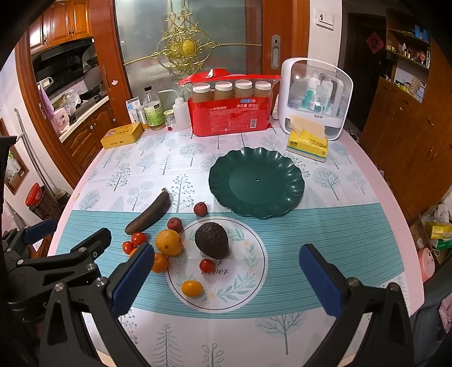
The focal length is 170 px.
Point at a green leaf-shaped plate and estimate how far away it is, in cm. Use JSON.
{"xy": [258, 182], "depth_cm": 42.9}
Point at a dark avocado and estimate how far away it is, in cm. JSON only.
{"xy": [211, 237], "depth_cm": 29.0}
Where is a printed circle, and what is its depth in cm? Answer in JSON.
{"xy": [237, 278], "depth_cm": 29.1}
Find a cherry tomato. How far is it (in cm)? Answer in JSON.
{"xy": [206, 265], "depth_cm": 28.8}
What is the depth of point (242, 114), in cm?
53.3
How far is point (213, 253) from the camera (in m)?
0.291
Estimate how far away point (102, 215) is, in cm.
38.7
